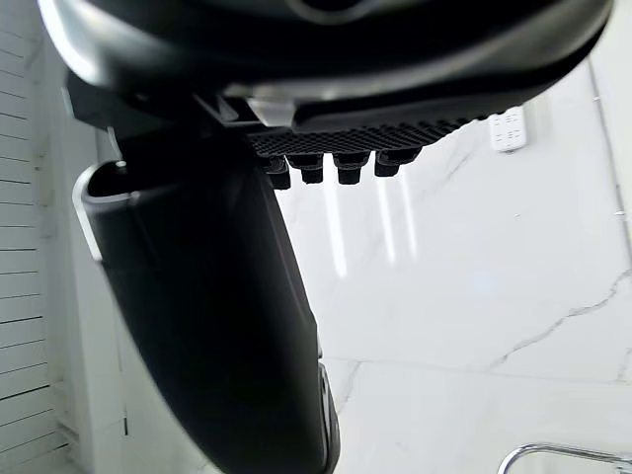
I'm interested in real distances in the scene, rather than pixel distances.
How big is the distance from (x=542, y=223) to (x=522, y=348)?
29.8 centimetres

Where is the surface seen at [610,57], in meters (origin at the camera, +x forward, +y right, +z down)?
(0.555, 0.556, -0.352)

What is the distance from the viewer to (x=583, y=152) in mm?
646

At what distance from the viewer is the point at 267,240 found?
60 millimetres

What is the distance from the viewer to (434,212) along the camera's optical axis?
830mm

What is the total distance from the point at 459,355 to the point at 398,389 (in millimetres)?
213

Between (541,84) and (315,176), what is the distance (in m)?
0.098

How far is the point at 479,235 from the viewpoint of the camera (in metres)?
0.767

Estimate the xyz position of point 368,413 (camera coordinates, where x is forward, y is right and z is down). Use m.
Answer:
(0.931, 0.150, 0.533)

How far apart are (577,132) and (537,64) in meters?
0.828

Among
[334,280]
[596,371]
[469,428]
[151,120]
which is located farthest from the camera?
[334,280]

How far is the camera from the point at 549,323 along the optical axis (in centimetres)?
68.6

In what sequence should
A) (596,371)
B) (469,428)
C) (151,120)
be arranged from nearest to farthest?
(151,120) → (596,371) → (469,428)

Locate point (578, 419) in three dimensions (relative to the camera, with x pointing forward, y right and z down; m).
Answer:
(0.650, 0.569, 0.392)

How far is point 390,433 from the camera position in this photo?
891 mm

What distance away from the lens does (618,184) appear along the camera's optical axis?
1.993 ft

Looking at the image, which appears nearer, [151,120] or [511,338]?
[151,120]

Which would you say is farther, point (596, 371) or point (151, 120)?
point (596, 371)

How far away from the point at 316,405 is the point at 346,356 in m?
0.970

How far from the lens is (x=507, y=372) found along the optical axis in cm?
73.1

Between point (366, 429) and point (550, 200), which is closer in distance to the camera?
point (550, 200)

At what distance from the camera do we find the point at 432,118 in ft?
0.210

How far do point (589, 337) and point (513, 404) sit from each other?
0.232 meters
